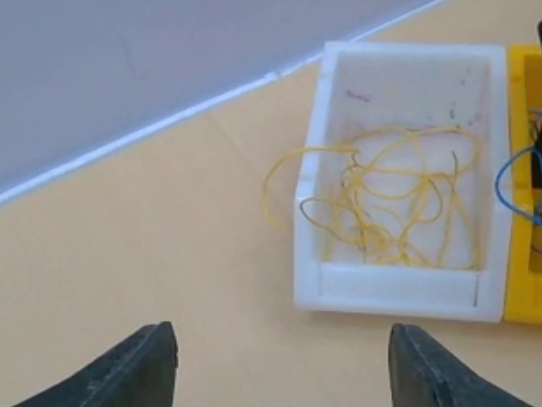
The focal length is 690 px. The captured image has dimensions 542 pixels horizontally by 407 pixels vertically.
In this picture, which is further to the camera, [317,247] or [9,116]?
[9,116]

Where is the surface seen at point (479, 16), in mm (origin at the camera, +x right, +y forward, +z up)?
(182, 600, 162)

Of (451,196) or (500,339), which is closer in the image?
(500,339)

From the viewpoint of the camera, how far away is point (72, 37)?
48.3cm

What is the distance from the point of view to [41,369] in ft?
1.405

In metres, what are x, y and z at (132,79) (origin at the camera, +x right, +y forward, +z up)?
(-0.103, 0.527, 0.092)

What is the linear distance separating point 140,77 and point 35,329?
202 millimetres

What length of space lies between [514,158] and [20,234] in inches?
13.48

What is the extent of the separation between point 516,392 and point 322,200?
0.160 m

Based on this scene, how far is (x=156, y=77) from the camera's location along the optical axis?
53.6 centimetres

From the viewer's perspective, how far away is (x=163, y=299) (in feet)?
1.480

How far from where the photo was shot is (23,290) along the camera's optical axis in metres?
0.469

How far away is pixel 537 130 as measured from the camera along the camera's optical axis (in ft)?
1.375

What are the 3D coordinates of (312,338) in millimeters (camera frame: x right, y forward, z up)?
(26, 419, -84)

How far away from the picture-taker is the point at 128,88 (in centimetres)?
53.0

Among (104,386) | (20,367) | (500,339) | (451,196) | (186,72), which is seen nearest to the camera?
(104,386)

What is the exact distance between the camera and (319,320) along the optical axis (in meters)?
0.426

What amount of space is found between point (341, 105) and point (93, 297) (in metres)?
0.210

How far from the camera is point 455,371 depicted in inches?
4.20

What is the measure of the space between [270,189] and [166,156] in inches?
3.51

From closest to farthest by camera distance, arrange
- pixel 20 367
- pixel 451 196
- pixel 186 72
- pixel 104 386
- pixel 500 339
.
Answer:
pixel 104 386
pixel 500 339
pixel 20 367
pixel 451 196
pixel 186 72

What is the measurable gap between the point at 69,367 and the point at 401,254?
0.735 feet

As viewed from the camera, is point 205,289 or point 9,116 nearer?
point 205,289
